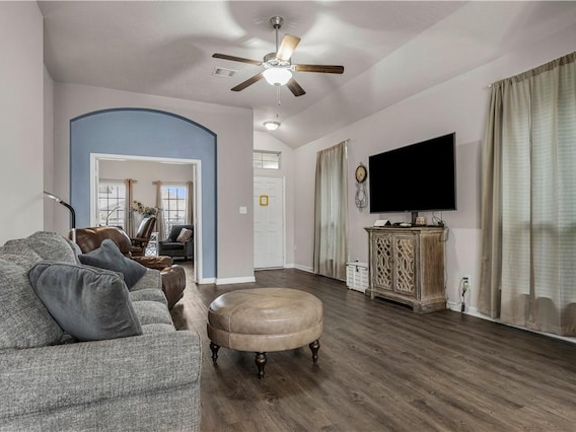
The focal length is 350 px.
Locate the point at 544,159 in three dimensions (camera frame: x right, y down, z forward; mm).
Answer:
(2269, -499, 3056)

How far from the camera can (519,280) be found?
10.7 feet

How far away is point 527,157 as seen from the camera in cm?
320

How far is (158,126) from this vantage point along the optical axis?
561cm

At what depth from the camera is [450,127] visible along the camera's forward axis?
4121 mm

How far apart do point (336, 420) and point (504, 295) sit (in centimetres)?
243

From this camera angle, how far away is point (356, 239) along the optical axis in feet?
19.1

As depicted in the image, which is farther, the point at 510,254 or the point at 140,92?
the point at 140,92

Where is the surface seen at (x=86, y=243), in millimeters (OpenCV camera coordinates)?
(-2103, 291, 3749)

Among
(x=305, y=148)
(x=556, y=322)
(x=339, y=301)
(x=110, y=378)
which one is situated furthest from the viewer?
(x=305, y=148)

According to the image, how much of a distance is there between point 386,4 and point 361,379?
10.0 feet

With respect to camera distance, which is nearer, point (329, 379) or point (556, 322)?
point (329, 379)

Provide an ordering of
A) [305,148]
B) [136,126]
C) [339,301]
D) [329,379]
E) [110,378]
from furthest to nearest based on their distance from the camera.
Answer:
1. [305,148]
2. [136,126]
3. [339,301]
4. [329,379]
5. [110,378]

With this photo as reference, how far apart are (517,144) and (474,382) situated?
2270 millimetres

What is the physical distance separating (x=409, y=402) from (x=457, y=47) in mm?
3386

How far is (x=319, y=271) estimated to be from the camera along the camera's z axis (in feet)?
22.0

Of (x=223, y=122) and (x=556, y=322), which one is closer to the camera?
(x=556, y=322)

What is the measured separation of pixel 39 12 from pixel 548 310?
17.1ft

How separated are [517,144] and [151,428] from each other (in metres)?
3.63

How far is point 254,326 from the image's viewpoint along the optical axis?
235cm

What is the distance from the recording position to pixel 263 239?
7.69 m

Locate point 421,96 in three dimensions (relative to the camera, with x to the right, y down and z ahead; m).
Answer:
(1.73, -1.54, 4.51)

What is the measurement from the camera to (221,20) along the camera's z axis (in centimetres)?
336
